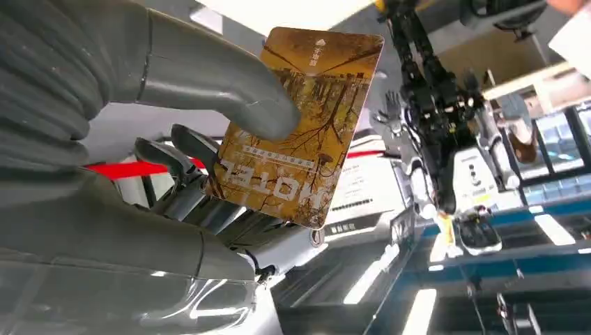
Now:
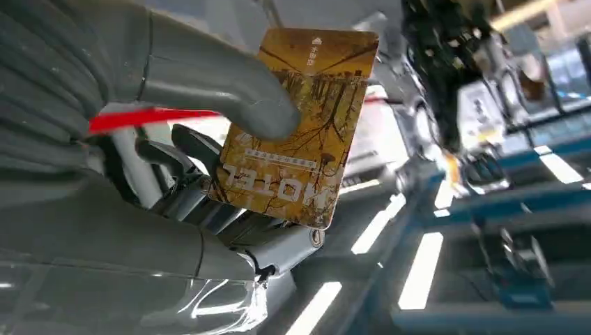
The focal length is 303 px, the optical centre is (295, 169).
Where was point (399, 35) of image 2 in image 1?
[398, 98]
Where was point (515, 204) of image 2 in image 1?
[510, 263]
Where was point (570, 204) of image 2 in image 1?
[565, 269]
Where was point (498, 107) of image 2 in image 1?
[491, 171]
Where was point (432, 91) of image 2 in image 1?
[428, 152]
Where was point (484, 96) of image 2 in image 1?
[477, 161]
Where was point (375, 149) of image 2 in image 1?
[372, 198]
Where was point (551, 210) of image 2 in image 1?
[546, 273]
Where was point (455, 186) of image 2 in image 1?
[450, 246]
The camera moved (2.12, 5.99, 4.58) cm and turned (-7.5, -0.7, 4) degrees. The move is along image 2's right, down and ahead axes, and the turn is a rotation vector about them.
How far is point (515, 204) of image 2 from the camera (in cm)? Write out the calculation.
Match in image 1: (510, 263)
Lens distortion: small
With the camera's turn undone = (510, 263) rotated by (7.5, 0.7, -4) degrees = (514, 207)
Disparity in y = 207 - 204 = 3 px, too small to triangulate
Depth ≈ 362.9 cm
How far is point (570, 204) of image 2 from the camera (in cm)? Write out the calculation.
Match in image 1: (565, 269)
Lens distortion: small
With the camera's turn undone = (565, 269) rotated by (7.5, 0.7, -4) degrees = (568, 209)
Disparity in y = 209 - 204 = 5 px, too small to triangulate
Depth ≈ 332.3 cm
